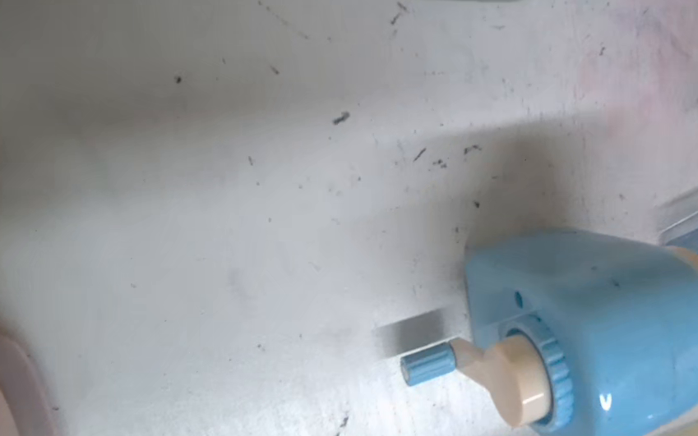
Operator: Determine the distance from the spot at pixel (524, 48) to the spot at pixel (678, 23).
a. 36.2 cm b. 8.4 cm c. 13.7 cm d. 22.3 cm
Robot: b
Operator: What's the as-the-crow-flies distance from the spot at pixel (408, 375) to the spot at pixel (413, 405) (cm)?
Robot: 2.6 cm
Operator: So how far away from us is the spot at pixel (413, 405) in this picture?
a. 127.3 cm b. 21.5 cm c. 38.9 cm d. 70.4 cm
Robot: b
Operator: Can you tell if the spot at pixel (408, 375) is closer to the camera than the spot at pixel (6, 358)?
a. Yes b. No
Robot: b
Operator: How far is the spot at pixel (6, 358) from the spot at pixel (427, 240)?
a. 18.4 cm b. 27.2 cm c. 8.4 cm d. 12.4 cm
Robot: d
